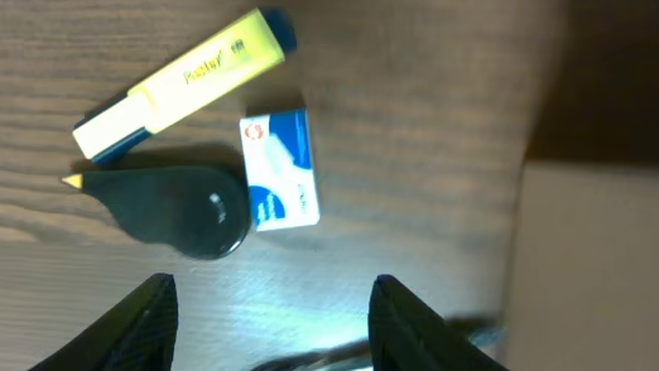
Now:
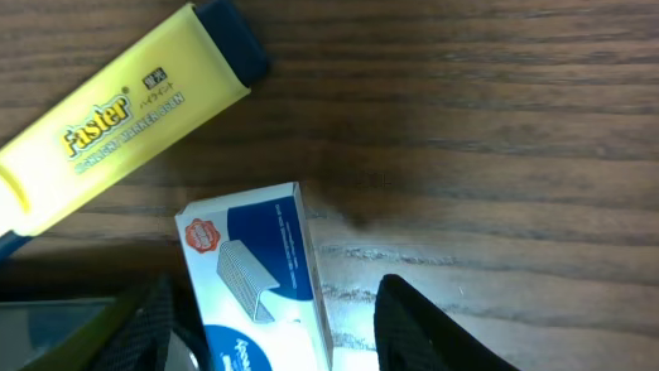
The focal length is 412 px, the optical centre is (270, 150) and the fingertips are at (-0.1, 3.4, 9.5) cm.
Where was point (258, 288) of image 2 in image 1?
[284, 160]
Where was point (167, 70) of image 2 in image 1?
[244, 42]
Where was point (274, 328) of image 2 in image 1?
[290, 184]
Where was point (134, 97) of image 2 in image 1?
[225, 55]
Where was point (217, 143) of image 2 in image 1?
[261, 88]
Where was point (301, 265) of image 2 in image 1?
[306, 150]
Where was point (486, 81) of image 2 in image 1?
[409, 62]
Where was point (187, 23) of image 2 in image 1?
[257, 17]
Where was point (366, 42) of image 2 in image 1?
[347, 38]
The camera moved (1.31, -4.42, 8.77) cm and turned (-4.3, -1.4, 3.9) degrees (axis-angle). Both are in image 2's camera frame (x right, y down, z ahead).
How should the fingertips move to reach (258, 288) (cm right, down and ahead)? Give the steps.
Same point in image 1: (284, 160)
Lens distortion: small
With the camera's turn undone = (284, 160) rotated by (4.3, 1.4, -3.9) degrees = (294, 128)
Disparity in y = 128 - 288 = -160 px
Pixels from centre = 128 - 150 = -22 px
Depth = (focal length · move down - pixels from centre · move ahead) / disparity = (412 · (-4.42) - (-22) · 8.77) / (-160) = (-1821.04 - (-192.94)) / (-160) = -1628.1 / (-160) = 10.2 cm
Right of the camera = (x - centre x) · depth / focal length = (258 - 270) · 10.2 / 412 = -0.3 cm
Down from the camera = (y - centre y) · depth / focal length = (288 - 150) · 10.2 / 412 = 3.4 cm
Offset = (right, down, depth) - fingertips = (-0.3, 3.4, 10.2) - (-0.1, 3.4, 9.5) = (-0.2, 0.0, 0.7) cm
Between the fingers? maybe
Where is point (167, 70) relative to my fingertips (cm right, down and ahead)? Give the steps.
Same point in image 1: (244, 42)
Lens distortion: small
With the camera's turn undone = (244, 42) rotated by (4.3, 1.4, -3.9) degrees = (245, 10)
Disparity in x = 245 - 167 = 78 px
Pixels from centre = 245 - 270 = -25 px
Depth = (focal length · move right - pixels from centre · move ahead) / disparity = (412 · 1.31 - (-25) · 8.77) / 78 = (539.72 - (-219.25)) / 78 = 758.97 / 78 = 9.7 cm
Right of the camera = (x - centre x) · depth / focal length = (167 - 270) · 9.7 / 412 = -2.4 cm
Down from the camera = (y - centre y) · depth / focal length = (70 - 150) · 9.7 / 412 = -1.9 cm
Offset = (right, down, depth) - fingertips = (-2.4, -1.9, 9.7) - (-0.1, 3.4, 9.5) = (-2.3, -5.3, 0.2) cm
Between the fingers? no
